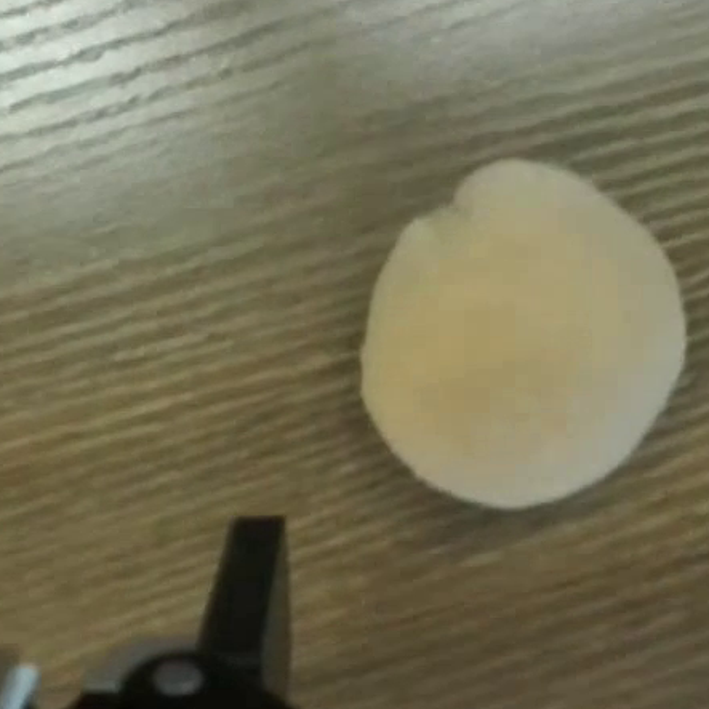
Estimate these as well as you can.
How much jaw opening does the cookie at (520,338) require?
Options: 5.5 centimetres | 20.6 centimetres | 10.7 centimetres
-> 5.5 centimetres
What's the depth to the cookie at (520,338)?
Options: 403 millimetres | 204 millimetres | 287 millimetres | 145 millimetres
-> 204 millimetres
